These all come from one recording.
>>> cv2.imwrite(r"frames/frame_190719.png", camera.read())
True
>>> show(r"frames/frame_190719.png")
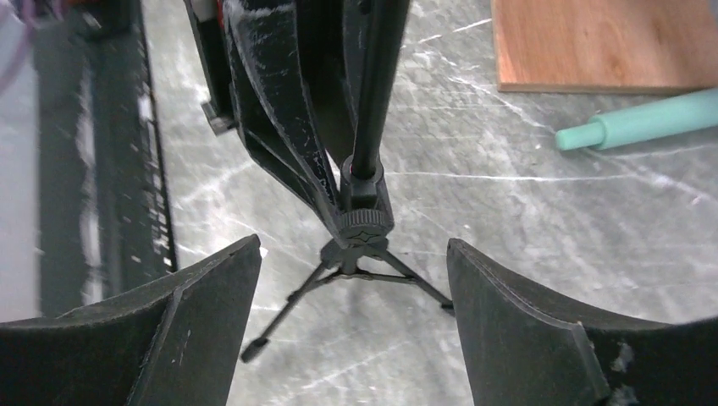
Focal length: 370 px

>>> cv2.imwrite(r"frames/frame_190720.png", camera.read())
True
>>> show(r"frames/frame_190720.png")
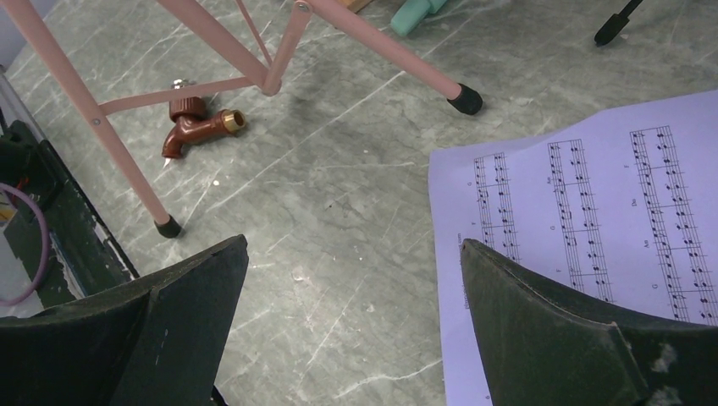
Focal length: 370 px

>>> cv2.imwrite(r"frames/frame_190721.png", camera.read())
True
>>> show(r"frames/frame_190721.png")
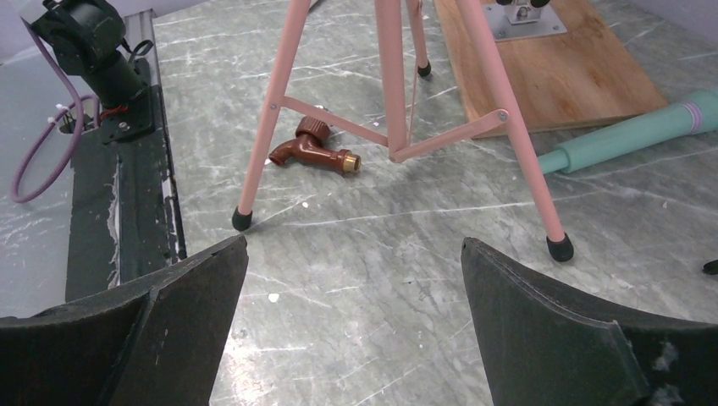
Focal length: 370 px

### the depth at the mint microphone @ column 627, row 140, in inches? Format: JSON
{"estimate_in": 14.5}

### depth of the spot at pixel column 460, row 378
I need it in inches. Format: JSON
{"estimate_in": 11.2}

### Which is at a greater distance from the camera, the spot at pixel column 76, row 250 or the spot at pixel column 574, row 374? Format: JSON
{"estimate": "spot at pixel column 76, row 250"}

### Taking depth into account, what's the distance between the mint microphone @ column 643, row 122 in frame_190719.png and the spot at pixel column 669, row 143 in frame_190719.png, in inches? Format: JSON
{"estimate_in": 1.9}

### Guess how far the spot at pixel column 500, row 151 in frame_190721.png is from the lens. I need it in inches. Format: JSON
{"estimate_in": 16.3}

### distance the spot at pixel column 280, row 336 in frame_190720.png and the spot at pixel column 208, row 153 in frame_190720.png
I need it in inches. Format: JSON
{"estimate_in": 8.6}

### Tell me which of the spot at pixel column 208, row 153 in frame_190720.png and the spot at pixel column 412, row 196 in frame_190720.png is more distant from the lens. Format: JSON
{"estimate": "spot at pixel column 208, row 153 in frame_190720.png"}

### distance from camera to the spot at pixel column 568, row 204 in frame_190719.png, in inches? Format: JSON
{"estimate_in": 12.8}

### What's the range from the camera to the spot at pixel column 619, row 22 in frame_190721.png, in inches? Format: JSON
{"estimate_in": 20.9}

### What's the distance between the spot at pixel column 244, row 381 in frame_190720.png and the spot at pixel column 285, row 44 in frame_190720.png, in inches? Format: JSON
{"estimate_in": 11.0}

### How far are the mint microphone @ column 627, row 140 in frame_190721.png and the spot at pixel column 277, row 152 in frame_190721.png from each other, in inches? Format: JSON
{"estimate_in": 14.7}

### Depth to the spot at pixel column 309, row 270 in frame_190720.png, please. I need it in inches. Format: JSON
{"estimate_in": 12.7}

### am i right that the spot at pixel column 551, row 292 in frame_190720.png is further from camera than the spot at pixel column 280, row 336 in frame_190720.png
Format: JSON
{"estimate": false}

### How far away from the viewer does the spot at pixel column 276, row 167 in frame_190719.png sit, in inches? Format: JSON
{"estimate_in": 7.9}

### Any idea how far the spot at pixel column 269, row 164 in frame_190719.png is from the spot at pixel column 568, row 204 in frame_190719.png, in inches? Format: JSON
{"estimate_in": 10.4}

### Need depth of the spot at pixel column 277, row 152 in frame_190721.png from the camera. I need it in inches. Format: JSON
{"estimate_in": 16.9}

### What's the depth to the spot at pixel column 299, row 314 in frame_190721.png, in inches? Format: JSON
{"estimate_in": 13.0}

